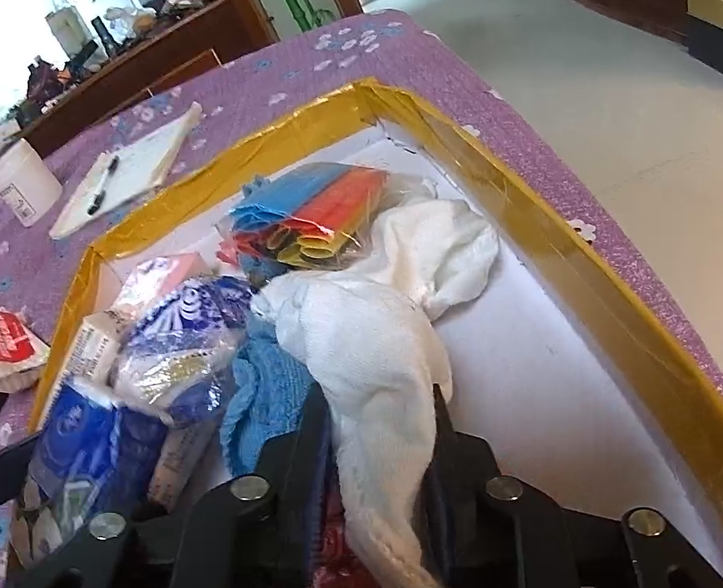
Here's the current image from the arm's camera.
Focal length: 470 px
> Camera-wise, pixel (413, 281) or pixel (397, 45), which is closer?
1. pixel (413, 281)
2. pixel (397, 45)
1.
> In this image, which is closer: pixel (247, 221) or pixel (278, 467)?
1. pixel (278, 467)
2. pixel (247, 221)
1.
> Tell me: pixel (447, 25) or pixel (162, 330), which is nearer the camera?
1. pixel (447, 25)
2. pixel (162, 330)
2.
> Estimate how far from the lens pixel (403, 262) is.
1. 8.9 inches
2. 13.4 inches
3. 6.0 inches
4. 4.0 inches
3.
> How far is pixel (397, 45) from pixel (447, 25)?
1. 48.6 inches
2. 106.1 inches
2.
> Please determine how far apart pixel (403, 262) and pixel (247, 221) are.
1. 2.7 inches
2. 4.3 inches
1.
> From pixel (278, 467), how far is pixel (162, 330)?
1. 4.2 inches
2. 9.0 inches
1.
